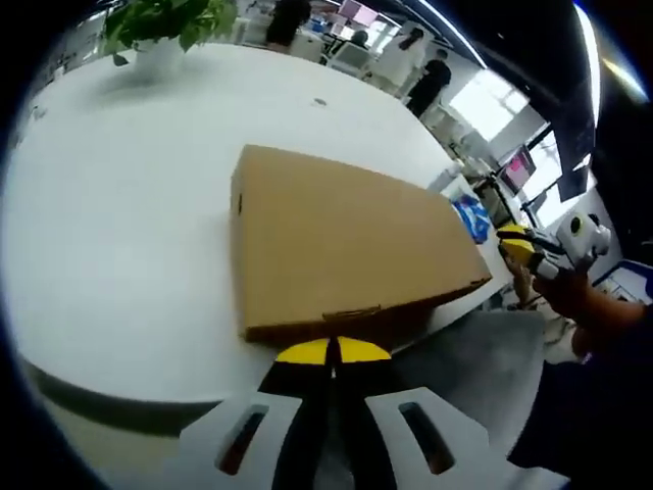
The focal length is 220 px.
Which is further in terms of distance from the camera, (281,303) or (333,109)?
(333,109)

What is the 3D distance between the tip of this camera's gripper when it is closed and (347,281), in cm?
3.1

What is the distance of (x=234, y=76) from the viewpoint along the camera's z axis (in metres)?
0.409

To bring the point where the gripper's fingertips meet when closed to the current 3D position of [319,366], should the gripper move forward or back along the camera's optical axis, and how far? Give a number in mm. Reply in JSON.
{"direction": "back", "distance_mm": 42}

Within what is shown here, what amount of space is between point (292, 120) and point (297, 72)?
1.386 ft

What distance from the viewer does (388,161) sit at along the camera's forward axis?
19.04 inches

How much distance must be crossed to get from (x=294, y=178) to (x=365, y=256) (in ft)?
0.272

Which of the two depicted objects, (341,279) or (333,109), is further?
(333,109)

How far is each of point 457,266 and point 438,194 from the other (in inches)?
4.92

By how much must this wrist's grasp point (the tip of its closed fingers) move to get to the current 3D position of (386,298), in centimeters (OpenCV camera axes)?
(3.8, -1.3, 1.7)

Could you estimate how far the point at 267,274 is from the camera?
4.57 inches

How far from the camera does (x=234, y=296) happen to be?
18.9 centimetres

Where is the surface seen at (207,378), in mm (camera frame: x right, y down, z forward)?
(-112, 119, 138)

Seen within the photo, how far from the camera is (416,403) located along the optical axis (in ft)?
0.167

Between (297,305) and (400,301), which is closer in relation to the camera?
(297,305)

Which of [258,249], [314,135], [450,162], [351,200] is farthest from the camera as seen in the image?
[450,162]

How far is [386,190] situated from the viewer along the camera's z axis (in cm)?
21.4

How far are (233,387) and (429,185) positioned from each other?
1.964 feet

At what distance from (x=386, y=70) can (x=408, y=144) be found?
230.3 cm

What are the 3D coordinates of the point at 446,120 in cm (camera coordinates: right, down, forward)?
(247.4, -270.9, 373.1)

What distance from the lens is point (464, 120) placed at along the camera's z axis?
3640 millimetres

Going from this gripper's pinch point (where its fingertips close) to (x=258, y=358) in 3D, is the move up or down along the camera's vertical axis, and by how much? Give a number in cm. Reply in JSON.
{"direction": "down", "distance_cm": 5.7}

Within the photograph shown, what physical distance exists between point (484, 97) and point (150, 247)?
5.776 meters

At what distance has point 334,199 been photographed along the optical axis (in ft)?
0.559

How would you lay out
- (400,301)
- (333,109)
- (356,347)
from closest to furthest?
(356,347), (400,301), (333,109)

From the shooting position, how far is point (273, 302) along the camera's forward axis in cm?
10.9

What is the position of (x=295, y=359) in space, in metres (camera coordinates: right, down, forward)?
(-0.018, 0.054, 0.088)
